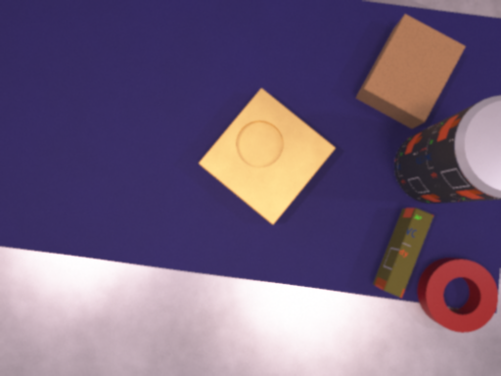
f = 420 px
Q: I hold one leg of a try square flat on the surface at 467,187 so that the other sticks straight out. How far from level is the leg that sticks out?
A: 0°
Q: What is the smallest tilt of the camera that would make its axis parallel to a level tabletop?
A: 86°
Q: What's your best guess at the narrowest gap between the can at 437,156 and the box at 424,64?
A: 6 mm
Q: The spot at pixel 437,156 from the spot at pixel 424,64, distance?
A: 110 mm
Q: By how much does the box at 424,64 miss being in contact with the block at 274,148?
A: 54 mm
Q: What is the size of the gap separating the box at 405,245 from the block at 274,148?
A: 83 mm
